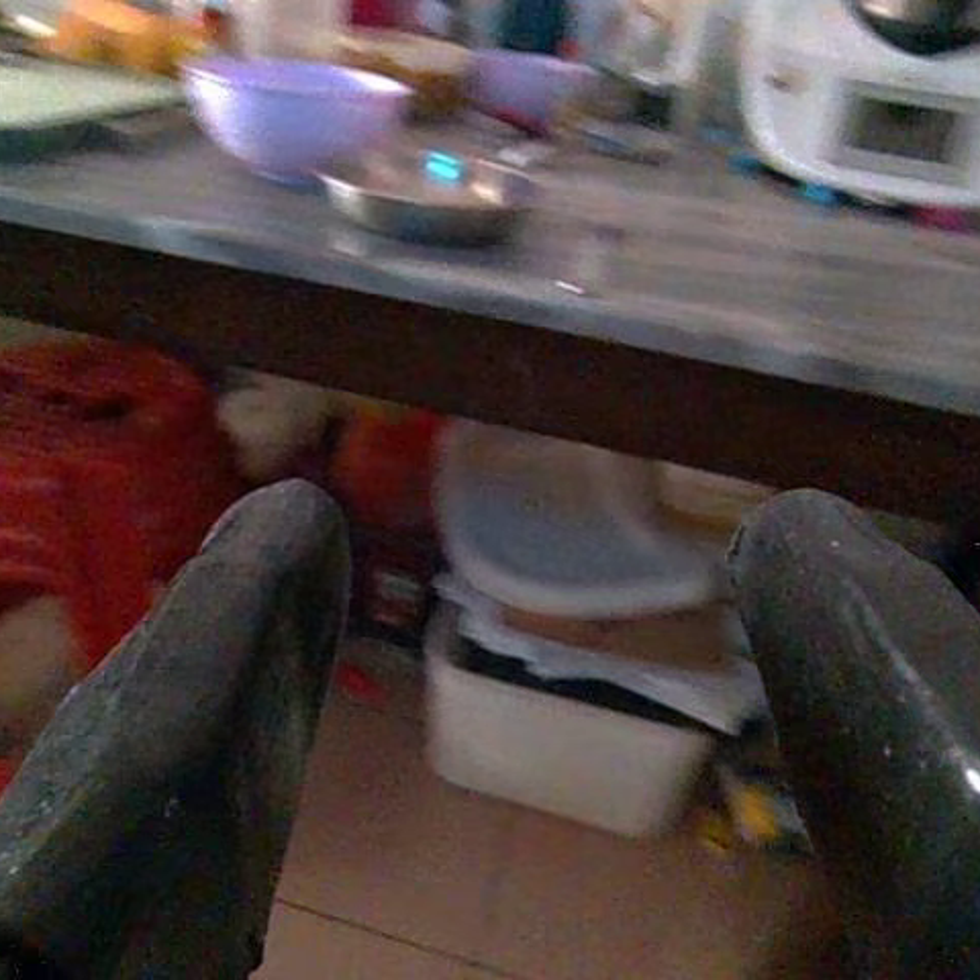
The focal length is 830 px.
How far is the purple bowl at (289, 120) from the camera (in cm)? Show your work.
Physical size ≈ 12.7 cm
Endpoints: (197, 117), (401, 124)
Apparent size = sqrt((401 - 197)^2 + (124 - 117)^2) = 204 px
Depth = focal length * physical size / apparent size = 830 * 12.7 / 204 = 51.7 cm
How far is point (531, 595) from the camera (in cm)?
85.3
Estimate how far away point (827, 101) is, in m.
0.721
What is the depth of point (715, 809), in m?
0.980
